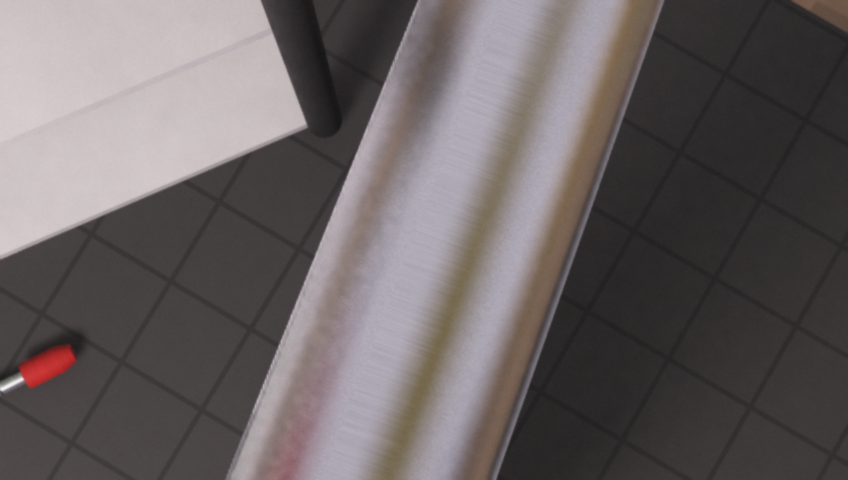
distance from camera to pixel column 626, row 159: 80.8 centimetres
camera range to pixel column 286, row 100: 80.2 centimetres
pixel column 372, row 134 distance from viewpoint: 46.2 centimetres
